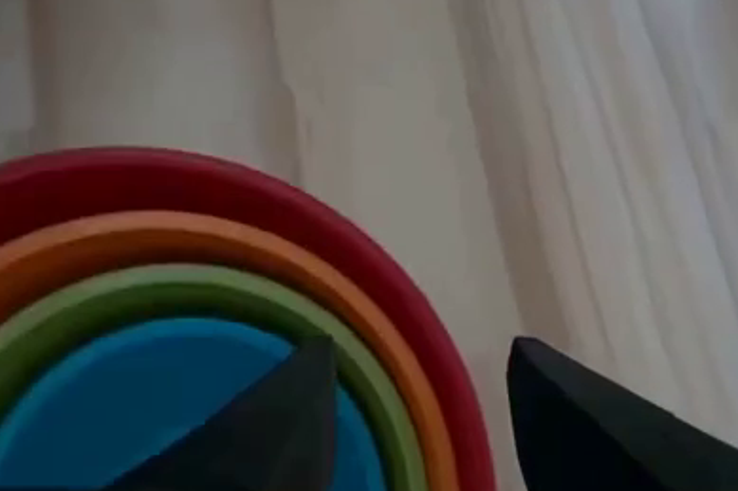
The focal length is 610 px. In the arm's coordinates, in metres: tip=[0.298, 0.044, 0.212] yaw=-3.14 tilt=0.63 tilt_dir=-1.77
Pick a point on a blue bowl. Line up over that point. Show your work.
Blue bowl: at (122, 399)
Where the gripper would land: (317, 392)
Offset right in the image ≈ -0.083 m
Offset up in the image ≈ -0.005 m
Image right, in the arm's axes = (cos(yaw), sin(yaw)) = (cos(-3.14), sin(-3.14)) = (-1.000, -0.002)
Image up, in the arm's axes = (-sin(yaw), cos(yaw)) = (0.002, -1.000)
Move = offset right · image right + offset up · image up = -0.083 · (-1.000, -0.002) + (-0.005) · (0.002, -1.000) = (0.083, 0.005) m
Target = tip + move = (0.298, 0.044) + (0.083, 0.005) = (0.381, 0.049) m
Distance to move = √(0.083² + 0.005²) = 0.083 m
Lined up before moving (within 0.02 m)? 0.083 ≥ 0.02, so no
